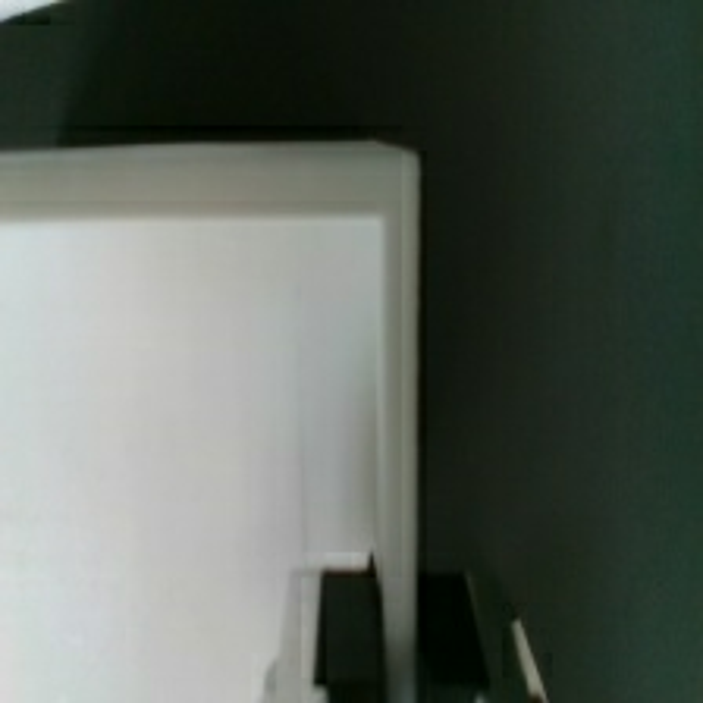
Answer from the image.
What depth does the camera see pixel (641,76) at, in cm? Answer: From where the picture was taken, pixel (641,76) is about 17.5 cm away.
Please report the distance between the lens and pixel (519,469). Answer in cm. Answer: Along the camera's viewing axis, pixel (519,469) is 19.3 cm out.
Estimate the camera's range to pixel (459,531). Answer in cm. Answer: The camera sees pixel (459,531) at a depth of 19.6 cm.
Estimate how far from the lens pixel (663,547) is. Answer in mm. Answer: From the viewpoint of this photo, pixel (663,547) is 198 mm away.
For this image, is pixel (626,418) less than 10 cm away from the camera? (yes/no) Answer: no
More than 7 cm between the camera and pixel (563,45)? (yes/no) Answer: yes
